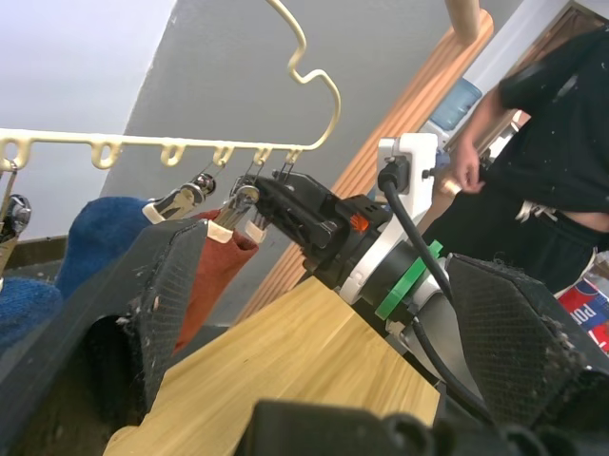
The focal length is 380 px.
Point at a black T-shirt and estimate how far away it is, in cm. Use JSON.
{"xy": [553, 163], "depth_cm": 90.1}
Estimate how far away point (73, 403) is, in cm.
5.8
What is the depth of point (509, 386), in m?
0.08
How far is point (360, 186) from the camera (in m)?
0.65
